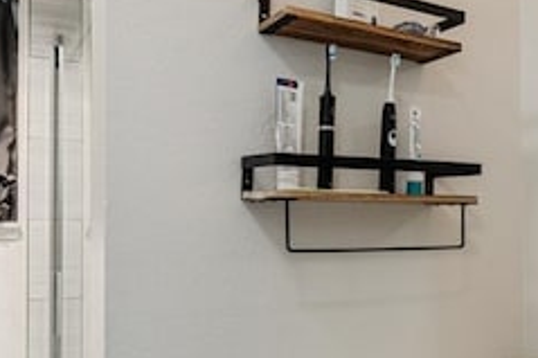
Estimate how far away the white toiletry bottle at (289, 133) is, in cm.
104.6
